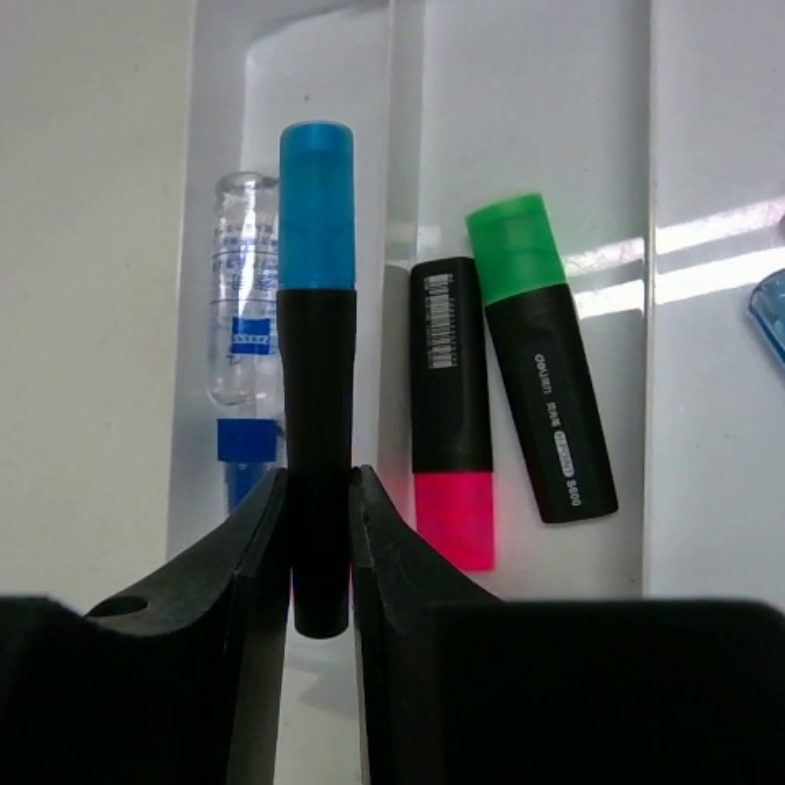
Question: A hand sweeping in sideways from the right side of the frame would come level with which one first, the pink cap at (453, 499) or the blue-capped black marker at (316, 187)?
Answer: The pink cap

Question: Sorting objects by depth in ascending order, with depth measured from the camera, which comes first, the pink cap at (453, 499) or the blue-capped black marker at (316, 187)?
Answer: The blue-capped black marker

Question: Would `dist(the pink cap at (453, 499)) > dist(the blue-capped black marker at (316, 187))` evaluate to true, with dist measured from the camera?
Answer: Yes

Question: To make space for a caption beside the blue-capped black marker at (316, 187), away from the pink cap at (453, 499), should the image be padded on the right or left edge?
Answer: Left

